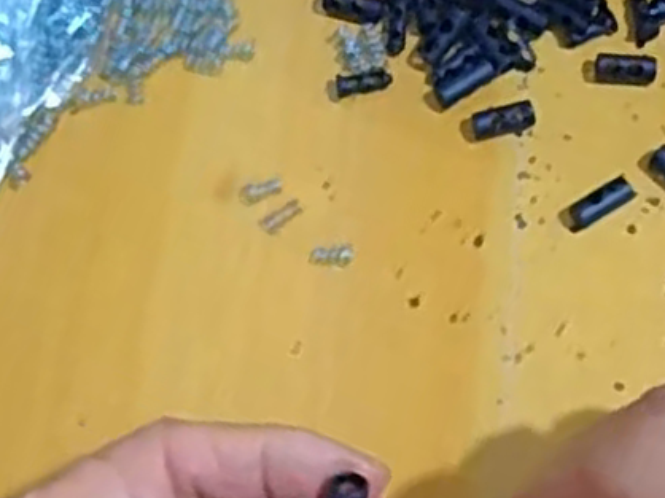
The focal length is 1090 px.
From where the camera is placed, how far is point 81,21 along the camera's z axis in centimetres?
32.9

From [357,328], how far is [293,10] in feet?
0.336

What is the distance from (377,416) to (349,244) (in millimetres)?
49

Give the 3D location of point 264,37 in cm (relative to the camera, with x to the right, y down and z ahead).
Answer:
(-2.0, -6.5, 33.3)

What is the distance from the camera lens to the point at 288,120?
325mm

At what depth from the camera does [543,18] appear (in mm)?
323

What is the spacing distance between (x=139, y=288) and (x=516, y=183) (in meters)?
0.111

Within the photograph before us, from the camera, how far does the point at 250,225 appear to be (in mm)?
316

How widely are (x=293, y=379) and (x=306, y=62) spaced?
9.6cm

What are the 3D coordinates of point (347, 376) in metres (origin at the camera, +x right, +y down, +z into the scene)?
(0.005, 0.034, 0.300)

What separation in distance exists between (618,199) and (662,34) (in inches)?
2.30

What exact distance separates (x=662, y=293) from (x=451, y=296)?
0.060 meters

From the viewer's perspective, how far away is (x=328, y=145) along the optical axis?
1.056 ft

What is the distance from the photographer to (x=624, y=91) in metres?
0.318

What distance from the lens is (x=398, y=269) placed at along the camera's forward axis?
30.9 centimetres

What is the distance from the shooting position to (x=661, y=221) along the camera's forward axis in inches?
12.06

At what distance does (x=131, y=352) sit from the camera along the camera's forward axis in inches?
12.17

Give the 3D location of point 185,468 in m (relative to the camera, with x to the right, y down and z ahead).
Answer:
(-0.030, 0.045, 0.236)
